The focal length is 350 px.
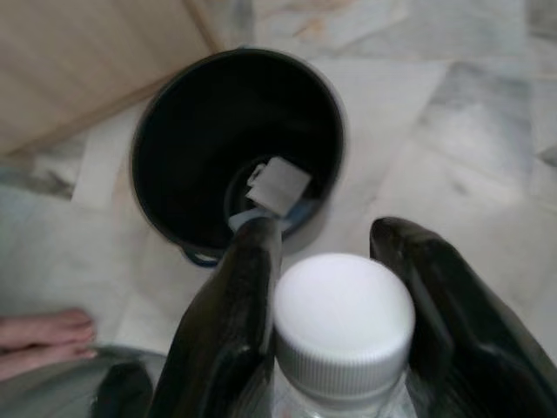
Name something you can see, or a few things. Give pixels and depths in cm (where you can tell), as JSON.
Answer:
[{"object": "bottle", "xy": [344, 326], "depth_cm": 6.4}, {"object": "bin", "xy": [237, 148]}]

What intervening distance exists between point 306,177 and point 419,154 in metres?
0.223

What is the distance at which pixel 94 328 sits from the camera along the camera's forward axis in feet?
2.458

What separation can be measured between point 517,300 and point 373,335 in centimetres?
68.7

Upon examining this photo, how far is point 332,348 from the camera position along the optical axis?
0.199 feet

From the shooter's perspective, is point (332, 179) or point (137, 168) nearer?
point (332, 179)

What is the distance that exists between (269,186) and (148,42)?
0.359m

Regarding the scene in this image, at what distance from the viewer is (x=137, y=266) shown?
2.559 feet

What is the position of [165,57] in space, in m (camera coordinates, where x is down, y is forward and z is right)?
(-0.306, 0.727, -0.232)

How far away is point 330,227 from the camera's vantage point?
691mm

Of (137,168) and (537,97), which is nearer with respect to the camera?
(137,168)

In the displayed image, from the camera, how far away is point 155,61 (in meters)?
0.724

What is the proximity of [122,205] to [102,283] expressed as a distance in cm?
18.1

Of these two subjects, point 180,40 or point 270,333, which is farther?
point 180,40

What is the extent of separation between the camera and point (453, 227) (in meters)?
0.649

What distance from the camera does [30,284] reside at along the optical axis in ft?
2.755

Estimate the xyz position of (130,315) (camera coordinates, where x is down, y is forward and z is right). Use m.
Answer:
(0.233, 0.754, -0.316)

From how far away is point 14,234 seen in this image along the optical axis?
0.877 metres
